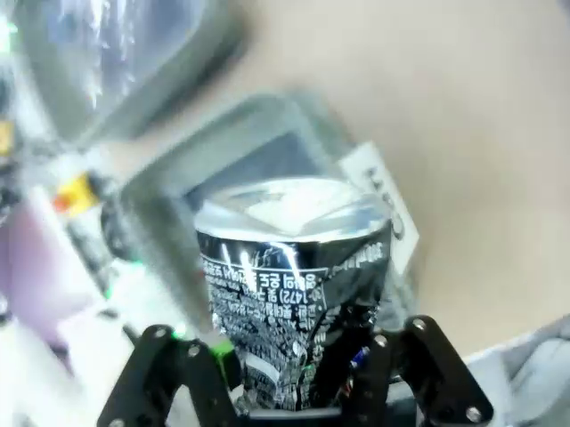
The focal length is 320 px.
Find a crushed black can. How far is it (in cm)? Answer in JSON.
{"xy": [296, 248], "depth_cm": 8.5}
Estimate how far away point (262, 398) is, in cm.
9.8
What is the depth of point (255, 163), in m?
0.33
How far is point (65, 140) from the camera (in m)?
0.27
